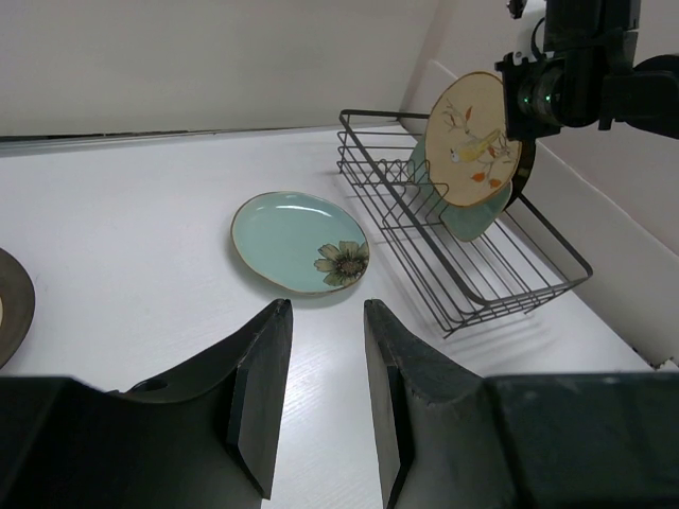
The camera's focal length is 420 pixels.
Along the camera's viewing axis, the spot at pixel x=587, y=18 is 34.2 centimeters out.
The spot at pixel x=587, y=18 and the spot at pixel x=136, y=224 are 52.7 centimeters apart.
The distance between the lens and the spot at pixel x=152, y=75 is 61.4 centimeters.
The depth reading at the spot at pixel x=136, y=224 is 52.8 centimeters.
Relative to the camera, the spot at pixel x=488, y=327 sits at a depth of 60.8 centimeters.
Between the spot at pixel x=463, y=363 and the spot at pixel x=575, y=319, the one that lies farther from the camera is the spot at pixel x=575, y=319.
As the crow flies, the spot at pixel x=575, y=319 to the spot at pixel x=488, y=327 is 19.0 centimeters.
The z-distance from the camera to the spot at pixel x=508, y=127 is 47.2 centimeters.
